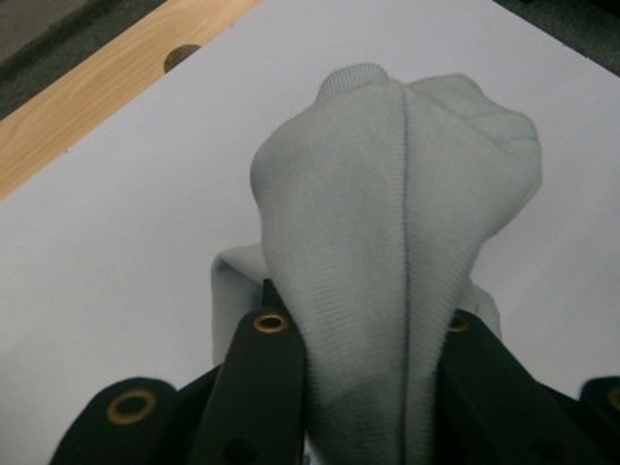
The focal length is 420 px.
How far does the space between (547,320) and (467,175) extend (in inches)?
10.80

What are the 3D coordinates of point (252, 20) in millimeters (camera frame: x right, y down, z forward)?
(-57, -209, 411)

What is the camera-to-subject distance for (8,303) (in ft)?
1.05

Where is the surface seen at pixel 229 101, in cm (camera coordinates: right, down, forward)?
(-7.4, -11.9, 38.0)

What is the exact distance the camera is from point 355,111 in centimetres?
8.7

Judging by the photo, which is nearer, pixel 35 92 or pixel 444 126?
pixel 444 126

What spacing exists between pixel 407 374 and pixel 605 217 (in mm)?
338

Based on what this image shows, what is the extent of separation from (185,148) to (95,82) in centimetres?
14.4

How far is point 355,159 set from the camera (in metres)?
0.08

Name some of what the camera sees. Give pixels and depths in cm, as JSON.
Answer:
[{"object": "garment", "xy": [394, 241], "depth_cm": 7.8}]

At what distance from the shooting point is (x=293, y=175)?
0.09 metres

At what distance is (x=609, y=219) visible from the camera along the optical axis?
333mm

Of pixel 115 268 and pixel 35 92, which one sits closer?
pixel 115 268

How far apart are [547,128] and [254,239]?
0.863ft

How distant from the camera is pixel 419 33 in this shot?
401mm

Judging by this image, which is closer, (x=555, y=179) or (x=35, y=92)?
(x=555, y=179)

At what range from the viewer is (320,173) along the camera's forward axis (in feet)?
0.28

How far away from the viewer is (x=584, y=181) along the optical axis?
34.5 centimetres
